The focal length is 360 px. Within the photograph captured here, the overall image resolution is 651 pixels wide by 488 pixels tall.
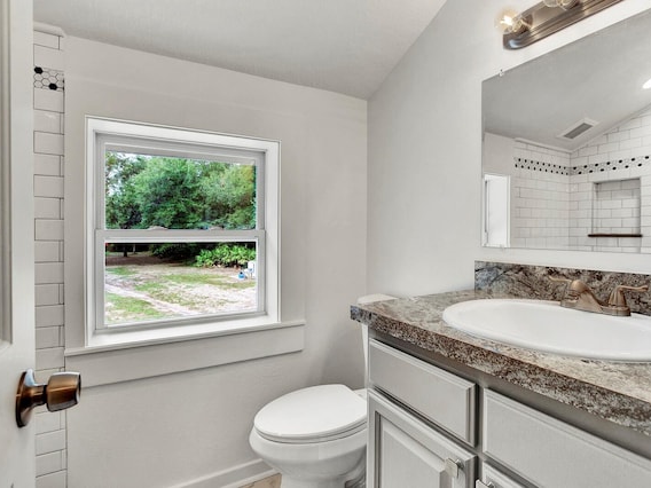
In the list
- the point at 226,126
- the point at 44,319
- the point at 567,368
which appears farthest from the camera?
the point at 226,126

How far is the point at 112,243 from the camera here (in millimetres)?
1696

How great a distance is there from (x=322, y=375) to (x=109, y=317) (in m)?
1.07

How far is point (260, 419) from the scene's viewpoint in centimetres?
142

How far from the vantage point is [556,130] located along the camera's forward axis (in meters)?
1.19

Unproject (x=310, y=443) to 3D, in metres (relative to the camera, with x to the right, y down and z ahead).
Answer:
(-0.05, 0.71, 1.29)

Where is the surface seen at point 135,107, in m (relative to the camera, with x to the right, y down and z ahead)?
(-0.77, -0.56, 1.51)

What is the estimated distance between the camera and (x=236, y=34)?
152 cm

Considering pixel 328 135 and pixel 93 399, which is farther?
pixel 328 135

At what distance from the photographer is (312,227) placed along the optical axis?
74.7 inches

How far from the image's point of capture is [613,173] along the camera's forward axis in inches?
41.0

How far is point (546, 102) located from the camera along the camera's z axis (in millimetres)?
1231

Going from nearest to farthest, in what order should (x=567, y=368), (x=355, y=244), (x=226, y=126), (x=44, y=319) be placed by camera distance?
(x=567, y=368) < (x=44, y=319) < (x=226, y=126) < (x=355, y=244)

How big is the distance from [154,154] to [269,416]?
130 cm

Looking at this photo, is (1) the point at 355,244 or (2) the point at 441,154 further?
(1) the point at 355,244

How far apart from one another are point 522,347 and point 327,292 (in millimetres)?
1314

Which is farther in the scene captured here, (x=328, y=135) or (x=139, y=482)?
(x=328, y=135)

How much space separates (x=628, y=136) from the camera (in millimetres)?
1000

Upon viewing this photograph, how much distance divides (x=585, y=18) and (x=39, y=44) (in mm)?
1873

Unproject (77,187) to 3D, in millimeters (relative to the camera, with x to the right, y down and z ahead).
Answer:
(-949, -217, 1419)

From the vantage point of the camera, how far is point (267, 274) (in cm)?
194

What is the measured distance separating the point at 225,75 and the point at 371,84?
2.46 feet

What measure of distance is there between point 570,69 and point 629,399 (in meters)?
1.09
